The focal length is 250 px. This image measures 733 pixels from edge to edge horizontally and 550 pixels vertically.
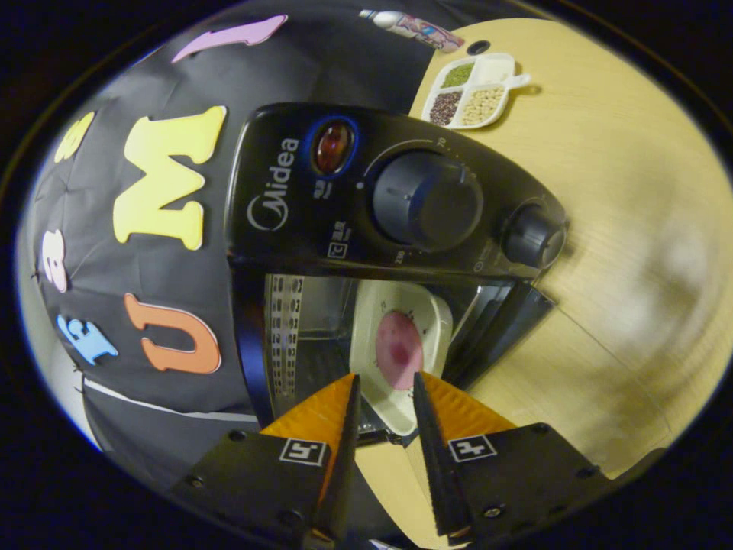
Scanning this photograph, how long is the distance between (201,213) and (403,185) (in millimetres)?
543

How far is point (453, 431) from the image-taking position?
2.86 inches

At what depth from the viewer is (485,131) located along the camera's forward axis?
204 mm

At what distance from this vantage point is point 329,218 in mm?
77

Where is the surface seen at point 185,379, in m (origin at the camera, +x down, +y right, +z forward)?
(0.439, -0.697, 0.653)

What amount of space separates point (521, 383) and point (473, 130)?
31.1cm

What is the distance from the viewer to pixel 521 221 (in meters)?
0.103

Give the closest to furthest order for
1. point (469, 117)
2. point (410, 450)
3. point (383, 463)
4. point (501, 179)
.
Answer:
point (501, 179) < point (469, 117) < point (410, 450) < point (383, 463)

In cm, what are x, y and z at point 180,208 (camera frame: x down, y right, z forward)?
(-17.2, -42.6, 41.6)

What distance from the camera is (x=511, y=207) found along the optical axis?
10.0 cm

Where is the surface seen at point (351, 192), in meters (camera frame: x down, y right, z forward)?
(-0.030, -0.005, 0.075)

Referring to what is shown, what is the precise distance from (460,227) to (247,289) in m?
0.081

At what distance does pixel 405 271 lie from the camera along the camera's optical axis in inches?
3.97

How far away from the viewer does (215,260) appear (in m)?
0.492

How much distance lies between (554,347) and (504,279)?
0.269 feet

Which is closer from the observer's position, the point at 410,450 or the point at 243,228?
the point at 243,228

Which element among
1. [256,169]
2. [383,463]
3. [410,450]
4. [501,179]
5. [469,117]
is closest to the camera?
[256,169]

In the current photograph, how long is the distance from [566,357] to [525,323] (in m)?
0.047

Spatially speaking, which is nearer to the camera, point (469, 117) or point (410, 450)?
point (469, 117)

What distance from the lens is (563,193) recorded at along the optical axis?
0.136 m

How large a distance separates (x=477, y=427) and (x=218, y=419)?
121.5 centimetres

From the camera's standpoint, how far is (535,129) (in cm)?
14.5

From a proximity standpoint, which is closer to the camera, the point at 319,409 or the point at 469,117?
the point at 319,409
